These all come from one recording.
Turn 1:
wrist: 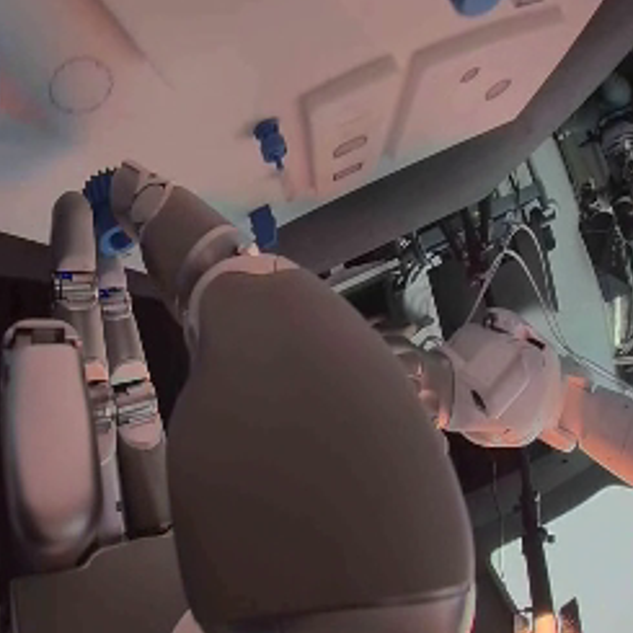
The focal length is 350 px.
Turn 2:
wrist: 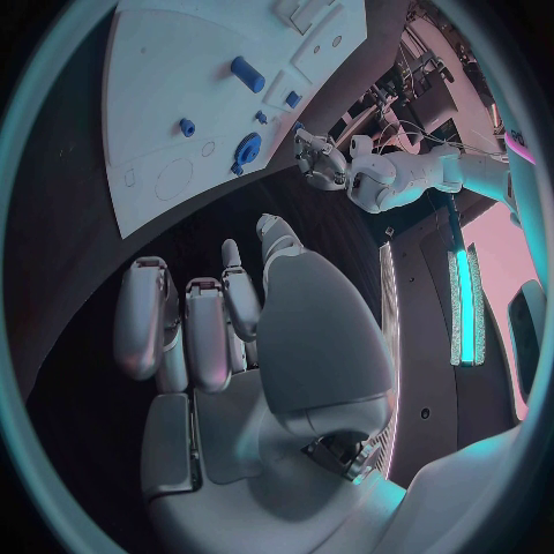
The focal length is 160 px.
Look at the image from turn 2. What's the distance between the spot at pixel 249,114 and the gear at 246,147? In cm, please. 5.6 centimetres
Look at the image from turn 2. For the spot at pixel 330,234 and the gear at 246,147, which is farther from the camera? the spot at pixel 330,234
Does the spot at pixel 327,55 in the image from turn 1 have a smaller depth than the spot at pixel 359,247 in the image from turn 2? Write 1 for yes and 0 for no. 1
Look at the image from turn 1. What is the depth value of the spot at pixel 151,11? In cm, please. 7.7 centimetres
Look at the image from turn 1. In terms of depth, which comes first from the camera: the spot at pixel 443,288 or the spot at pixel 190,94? the spot at pixel 190,94
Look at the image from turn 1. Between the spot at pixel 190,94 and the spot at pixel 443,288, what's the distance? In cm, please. 149.8 centimetres
